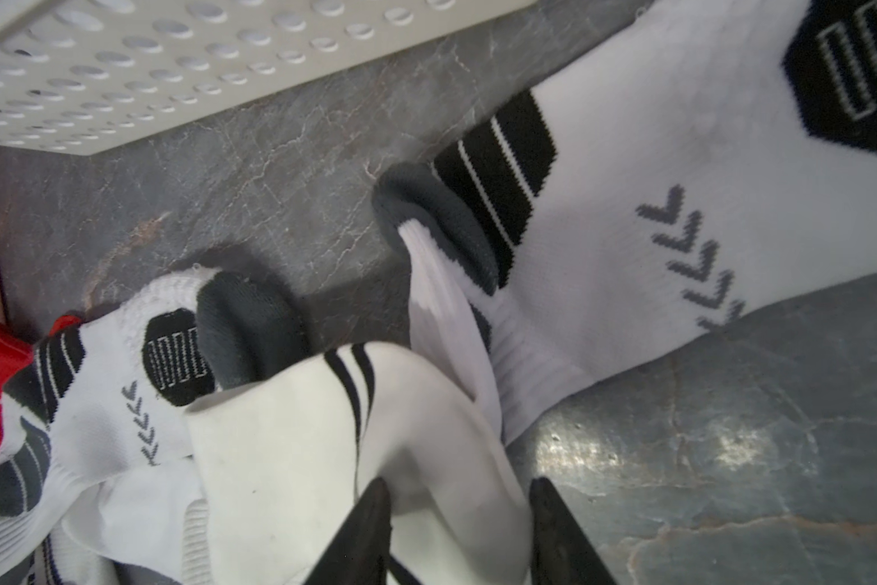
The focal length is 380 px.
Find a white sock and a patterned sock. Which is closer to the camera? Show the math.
White sock: at (657, 200), depth ≈ 11.6 cm
Patterned sock: at (92, 405), depth ≈ 21.9 cm
Comparison: 11.6 < 21.9
Closer to the camera: white sock
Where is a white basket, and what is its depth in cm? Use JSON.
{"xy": [85, 64], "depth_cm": 12.5}
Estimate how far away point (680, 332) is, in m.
0.12
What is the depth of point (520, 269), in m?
0.14
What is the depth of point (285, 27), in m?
0.12
